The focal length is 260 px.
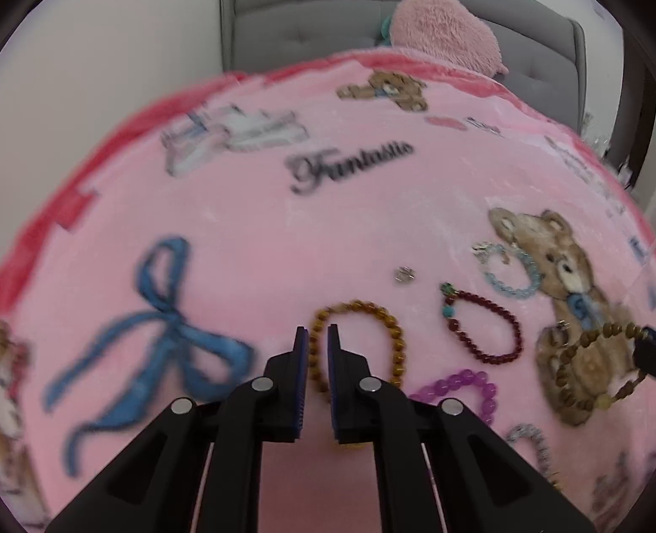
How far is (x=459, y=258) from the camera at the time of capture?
7.38 inches

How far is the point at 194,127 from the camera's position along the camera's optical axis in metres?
0.346

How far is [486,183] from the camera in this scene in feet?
0.842

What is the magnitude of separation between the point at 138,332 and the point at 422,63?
0.805m

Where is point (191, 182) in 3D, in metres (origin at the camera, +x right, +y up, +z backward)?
(-0.143, 0.089, -0.237)

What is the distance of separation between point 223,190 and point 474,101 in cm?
60.4

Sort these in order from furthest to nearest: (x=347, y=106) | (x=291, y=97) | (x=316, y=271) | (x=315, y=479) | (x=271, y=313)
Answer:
(x=291, y=97)
(x=347, y=106)
(x=316, y=271)
(x=271, y=313)
(x=315, y=479)

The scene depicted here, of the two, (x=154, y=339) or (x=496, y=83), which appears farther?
(x=496, y=83)

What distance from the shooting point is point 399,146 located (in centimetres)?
29.2

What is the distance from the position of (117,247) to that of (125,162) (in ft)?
0.719

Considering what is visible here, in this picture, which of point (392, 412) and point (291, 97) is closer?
point (392, 412)

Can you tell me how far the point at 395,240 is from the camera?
19.7 centimetres

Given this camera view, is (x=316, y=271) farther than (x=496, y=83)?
No

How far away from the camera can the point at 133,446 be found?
0.044 meters

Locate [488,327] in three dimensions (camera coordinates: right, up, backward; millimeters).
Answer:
(109, -40, -148)

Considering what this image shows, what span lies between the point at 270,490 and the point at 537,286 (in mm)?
235

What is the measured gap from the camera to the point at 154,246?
0.593ft

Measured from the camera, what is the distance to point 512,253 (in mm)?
190

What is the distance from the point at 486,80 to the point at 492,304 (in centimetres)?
77.1

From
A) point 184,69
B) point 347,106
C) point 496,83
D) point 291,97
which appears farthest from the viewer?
point 184,69

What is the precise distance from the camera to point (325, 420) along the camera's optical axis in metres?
0.115

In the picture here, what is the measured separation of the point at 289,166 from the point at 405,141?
16.0 centimetres

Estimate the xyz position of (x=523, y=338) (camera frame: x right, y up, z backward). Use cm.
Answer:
(13.8, -4.9, -13.9)
